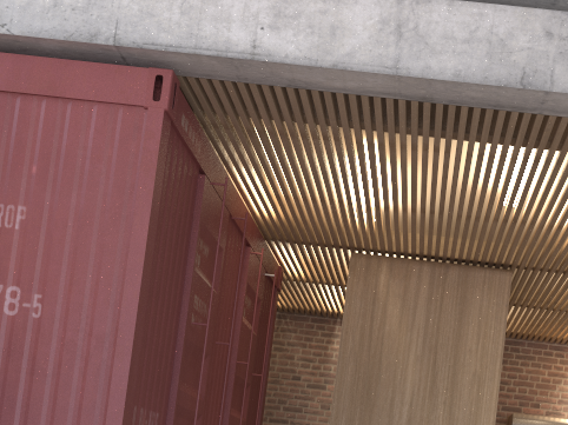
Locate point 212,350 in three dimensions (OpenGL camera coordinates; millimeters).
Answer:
(-542, -1023, -7825)

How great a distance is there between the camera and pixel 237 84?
20.5 ft

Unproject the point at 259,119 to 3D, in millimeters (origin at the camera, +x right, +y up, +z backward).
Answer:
(-143, 566, -6834)

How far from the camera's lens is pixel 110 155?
5975mm

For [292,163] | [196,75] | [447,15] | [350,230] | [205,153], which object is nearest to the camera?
[447,15]

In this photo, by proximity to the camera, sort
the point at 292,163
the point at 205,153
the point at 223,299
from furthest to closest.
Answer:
the point at 223,299, the point at 292,163, the point at 205,153

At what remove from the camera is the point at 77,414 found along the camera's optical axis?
221 inches

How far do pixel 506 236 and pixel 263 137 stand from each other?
256 centimetres

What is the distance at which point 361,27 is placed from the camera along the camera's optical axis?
586 cm

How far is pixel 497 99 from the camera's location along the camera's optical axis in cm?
586

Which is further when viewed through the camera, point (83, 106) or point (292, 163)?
point (292, 163)

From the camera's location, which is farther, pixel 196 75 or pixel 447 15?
pixel 196 75

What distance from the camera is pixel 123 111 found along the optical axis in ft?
19.8

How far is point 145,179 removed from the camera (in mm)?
5889

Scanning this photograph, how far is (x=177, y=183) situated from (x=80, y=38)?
96cm

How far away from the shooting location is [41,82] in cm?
611

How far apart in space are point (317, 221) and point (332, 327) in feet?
14.8

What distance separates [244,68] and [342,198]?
2.31 metres

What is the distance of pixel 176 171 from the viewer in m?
6.43

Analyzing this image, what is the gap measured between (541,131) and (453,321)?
3.13 metres

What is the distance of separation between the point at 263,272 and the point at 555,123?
369 cm

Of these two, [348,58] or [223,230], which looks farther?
[223,230]

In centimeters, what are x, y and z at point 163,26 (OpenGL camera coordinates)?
(-63, 97, -600)
